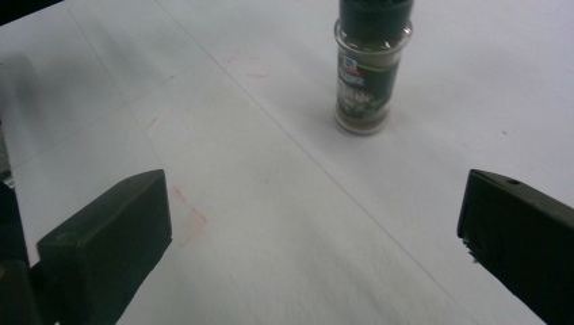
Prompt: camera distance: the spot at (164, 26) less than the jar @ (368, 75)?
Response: no

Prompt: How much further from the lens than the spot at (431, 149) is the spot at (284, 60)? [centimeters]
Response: Estimated 6.9cm.

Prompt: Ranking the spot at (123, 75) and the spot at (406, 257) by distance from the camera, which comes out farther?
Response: The spot at (123, 75), I'd say.

